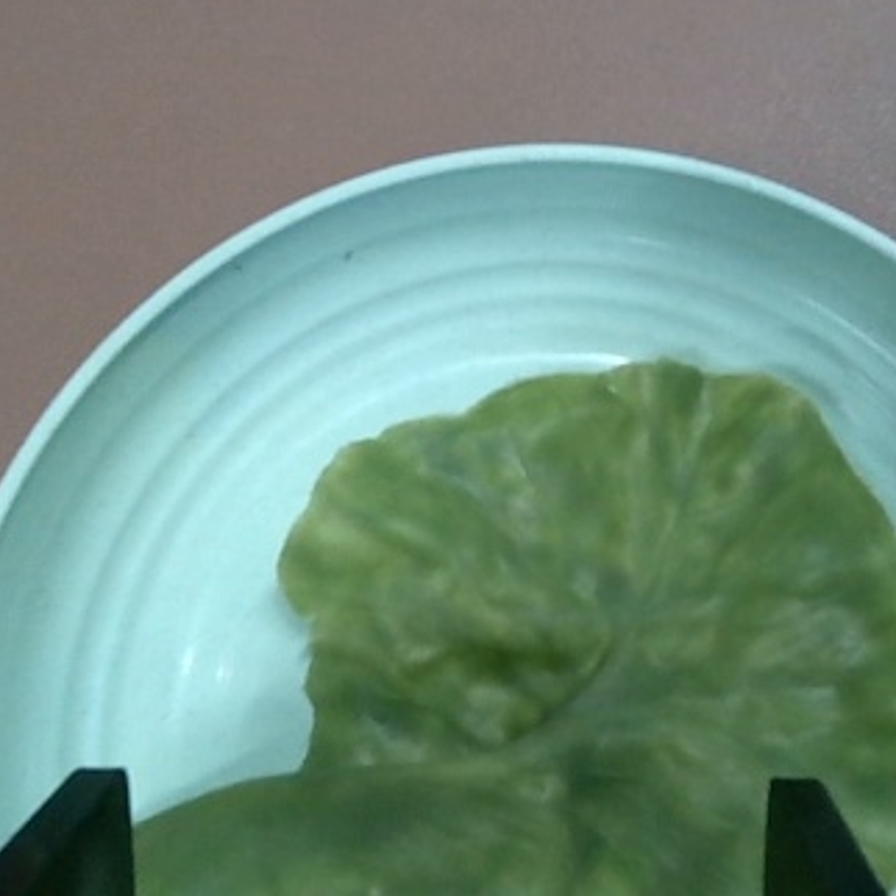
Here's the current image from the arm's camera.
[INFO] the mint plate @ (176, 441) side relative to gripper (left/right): Left
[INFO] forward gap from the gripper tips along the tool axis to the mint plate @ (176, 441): 1 inch
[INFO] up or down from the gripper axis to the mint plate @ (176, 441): Up
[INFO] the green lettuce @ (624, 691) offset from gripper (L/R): Right by 1 inch
